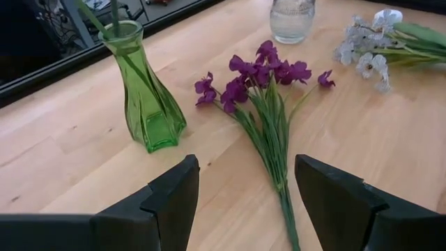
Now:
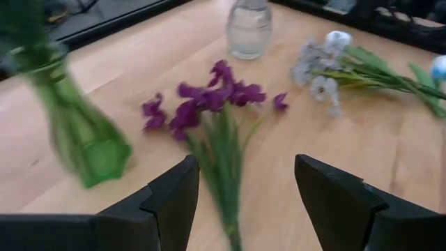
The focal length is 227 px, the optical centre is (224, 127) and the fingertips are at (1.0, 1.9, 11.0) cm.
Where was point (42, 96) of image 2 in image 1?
[121, 66]
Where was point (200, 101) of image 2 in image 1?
[248, 76]
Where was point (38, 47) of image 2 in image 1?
[121, 23]
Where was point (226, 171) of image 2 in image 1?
[274, 138]
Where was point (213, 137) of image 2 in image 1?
[261, 108]
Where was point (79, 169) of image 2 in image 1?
[143, 137]
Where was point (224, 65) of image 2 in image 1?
[269, 46]
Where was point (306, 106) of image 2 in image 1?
[353, 83]
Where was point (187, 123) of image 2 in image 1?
[236, 98]
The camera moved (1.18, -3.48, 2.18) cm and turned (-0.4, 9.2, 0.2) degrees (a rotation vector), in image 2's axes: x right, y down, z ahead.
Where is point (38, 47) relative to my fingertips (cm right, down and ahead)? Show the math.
Same point in image 1: (121, 23)
Lens distortion: small
Without the rotation = (121, 23) rotated by (0.4, -9.2, -0.2) degrees = (72, 12)
Parallax in y = 12 - 47 = -35 px
Pixels from centre = 12 - 127 = -115 px
Depth = (focal length * move down - pixels from centre * move ahead) / parallax = (227 * (-3.48) - (-115) * 2.18) / (-35) = (-789.96 - (-250.7)) / (-35) = -539.26 / (-35) = 15.4 cm
Right of the camera ≈ -12.9 cm
Down from the camera ≈ -5.5 cm
Offset = (right, down, depth) - fingertips = (-12.9, -5.5, 15.4) - (1.0, 1.9, 11.0) = (-13.9, -7.4, 4.4) cm
Between the fingers? no
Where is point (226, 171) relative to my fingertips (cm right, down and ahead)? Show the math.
Same point in image 1: (274, 138)
Lens distortion: small
Without the rotation = (274, 138) rotated by (0.4, -9.2, -0.2) degrees = (237, 136)
Parallax in y = 136 - 171 = -35 px
Pixels from centre = 136 - 127 = 9 px
Depth = (focal length * move down - pixels from centre * move ahead) / parallax = (227 * (-3.48) - 9 * 2.18) / (-35) = (-789.96 - 19.62) / (-35) = -809.58 / (-35) = 23.1 cm
Right of the camera = (x - centre x) * depth / focal length = (226 - 224) * 23.1 / 227 = 0.2 cm
Down from the camera = (y - centre y) * depth / focal length = (171 - 127) * 23.1 / 227 = 4.5 cm
Offset = (right, down, depth) - fingertips = (0.2, 4.5, 23.1) - (1.0, 1.9, 11.0) = (-0.8, 2.6, 12.1) cm
Between the fingers? no
